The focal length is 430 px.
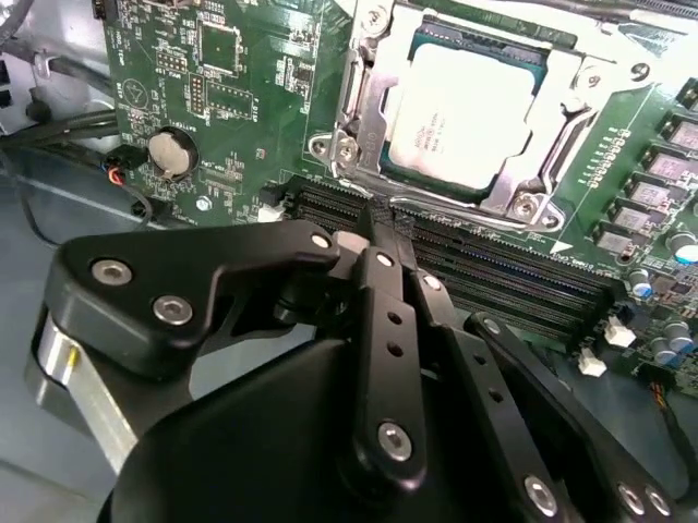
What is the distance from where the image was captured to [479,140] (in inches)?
5.78

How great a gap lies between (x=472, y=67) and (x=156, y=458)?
133mm

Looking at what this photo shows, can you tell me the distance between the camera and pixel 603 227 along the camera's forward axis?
15.5 centimetres

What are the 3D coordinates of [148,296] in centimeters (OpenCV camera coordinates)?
(-3.3, 0.6, 7.1)

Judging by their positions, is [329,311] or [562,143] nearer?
[329,311]

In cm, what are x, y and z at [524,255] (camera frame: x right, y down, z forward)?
(7.2, -0.2, 17.6)

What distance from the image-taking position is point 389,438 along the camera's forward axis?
0.063m

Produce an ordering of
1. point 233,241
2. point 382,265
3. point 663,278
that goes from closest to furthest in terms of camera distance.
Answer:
point 233,241
point 382,265
point 663,278

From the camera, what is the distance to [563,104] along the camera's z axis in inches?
5.39

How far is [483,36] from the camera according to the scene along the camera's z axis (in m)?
0.131

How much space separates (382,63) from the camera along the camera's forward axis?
14.2cm

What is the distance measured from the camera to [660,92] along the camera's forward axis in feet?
0.427

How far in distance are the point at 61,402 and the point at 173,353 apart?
0.092 feet

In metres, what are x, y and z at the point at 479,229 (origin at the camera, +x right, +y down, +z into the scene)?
(0.053, -0.012, 0.174)

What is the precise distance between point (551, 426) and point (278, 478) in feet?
0.216

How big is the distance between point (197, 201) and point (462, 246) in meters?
0.124

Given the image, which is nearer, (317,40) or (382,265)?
(382,265)

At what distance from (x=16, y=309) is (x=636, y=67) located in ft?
0.761

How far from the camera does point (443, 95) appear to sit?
142 millimetres

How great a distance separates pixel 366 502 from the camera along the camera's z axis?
60mm

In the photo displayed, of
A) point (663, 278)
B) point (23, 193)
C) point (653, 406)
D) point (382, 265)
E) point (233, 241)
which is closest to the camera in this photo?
point (233, 241)

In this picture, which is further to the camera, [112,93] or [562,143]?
[112,93]

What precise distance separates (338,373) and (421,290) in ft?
0.148
